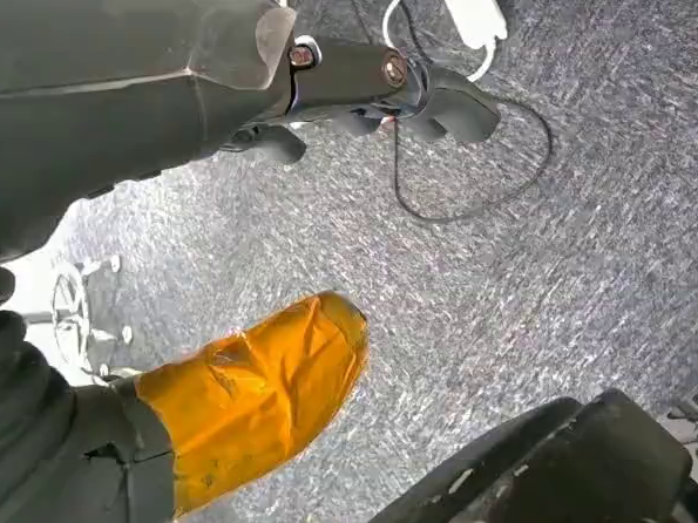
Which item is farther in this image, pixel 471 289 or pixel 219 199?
pixel 219 199

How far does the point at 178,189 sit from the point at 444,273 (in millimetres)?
692

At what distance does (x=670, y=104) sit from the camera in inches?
19.08

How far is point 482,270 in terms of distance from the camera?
2.044ft

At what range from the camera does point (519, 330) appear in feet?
1.934

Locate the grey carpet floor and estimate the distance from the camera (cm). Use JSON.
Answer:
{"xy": [614, 242], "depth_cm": 52.2}

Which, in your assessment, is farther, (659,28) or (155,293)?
(155,293)

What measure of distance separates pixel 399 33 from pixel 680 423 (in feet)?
1.950

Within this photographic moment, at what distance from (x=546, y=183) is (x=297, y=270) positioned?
0.439 metres

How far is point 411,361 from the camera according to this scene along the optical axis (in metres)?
0.690

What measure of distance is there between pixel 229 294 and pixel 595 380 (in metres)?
0.685

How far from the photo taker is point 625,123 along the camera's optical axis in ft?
1.685

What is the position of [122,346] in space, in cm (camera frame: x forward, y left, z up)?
(131.2, 58.0, -21.8)

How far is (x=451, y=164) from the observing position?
0.651 metres

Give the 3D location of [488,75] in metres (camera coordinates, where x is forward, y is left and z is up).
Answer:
(0.619, -0.175, 0.233)

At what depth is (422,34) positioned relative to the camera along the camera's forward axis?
2.252ft

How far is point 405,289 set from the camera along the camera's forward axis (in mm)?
702

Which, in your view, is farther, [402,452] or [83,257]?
[83,257]
